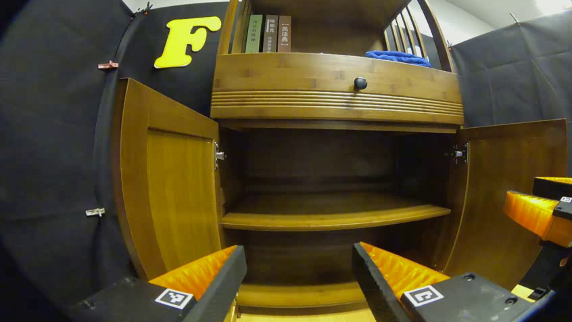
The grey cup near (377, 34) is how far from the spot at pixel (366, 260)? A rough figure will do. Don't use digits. not in the image
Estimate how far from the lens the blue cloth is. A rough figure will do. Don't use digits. forty-five centimetres
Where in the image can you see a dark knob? (360, 83)
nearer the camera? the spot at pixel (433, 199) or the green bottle green bottle not visible
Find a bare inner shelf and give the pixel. (331, 213)
